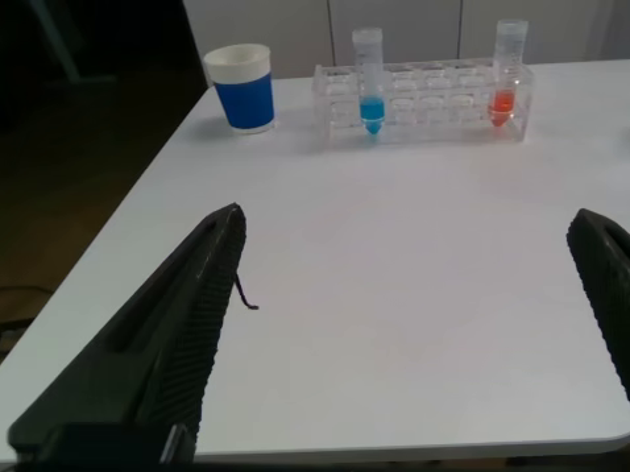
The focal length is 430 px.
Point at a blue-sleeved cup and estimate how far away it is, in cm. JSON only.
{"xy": [237, 65], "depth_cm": 47.6}
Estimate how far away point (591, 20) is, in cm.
104.8
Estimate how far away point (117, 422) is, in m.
0.06
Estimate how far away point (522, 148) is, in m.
0.48
